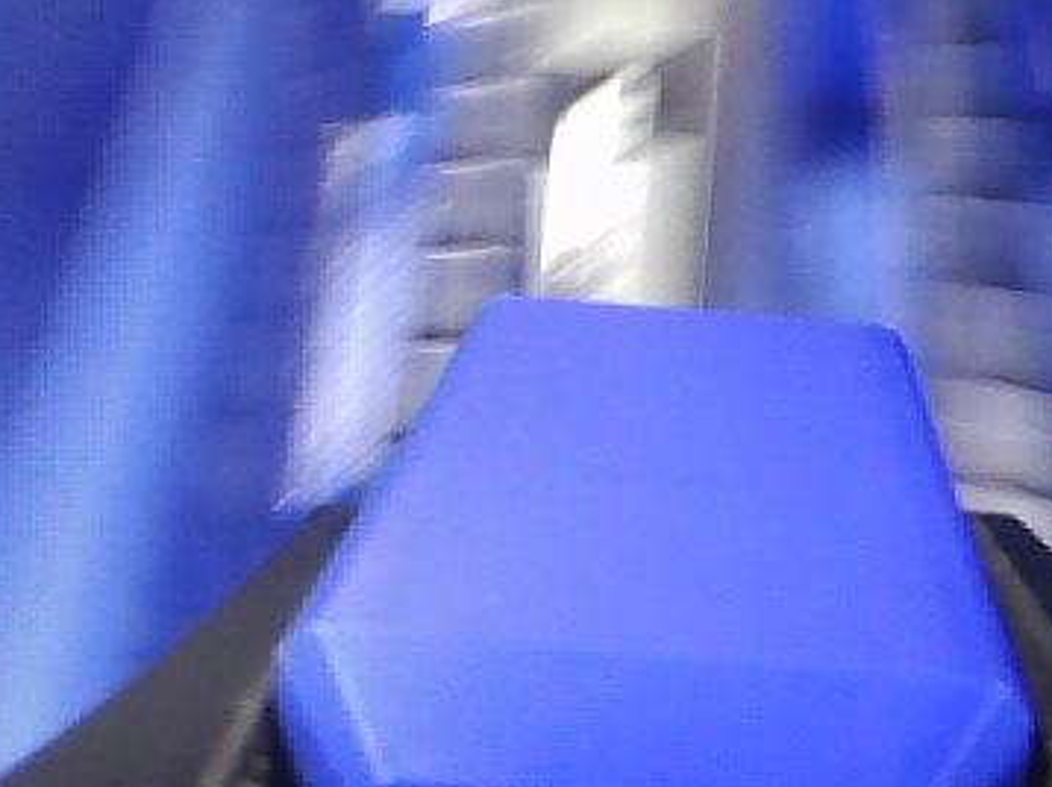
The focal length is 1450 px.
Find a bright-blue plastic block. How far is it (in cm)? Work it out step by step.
Location: (653, 706)
Opposite edges: (286, 653), (1012, 653)
Size in pixels = 1012 - 286 = 726 px
Actual size ≈ 4.3 cm
Depth = focal length × actual size / size in pixels = 1450 × 4.3 / 726 = 8.6 cm
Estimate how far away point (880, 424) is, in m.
0.11
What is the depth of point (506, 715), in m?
0.08
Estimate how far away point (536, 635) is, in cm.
8.6
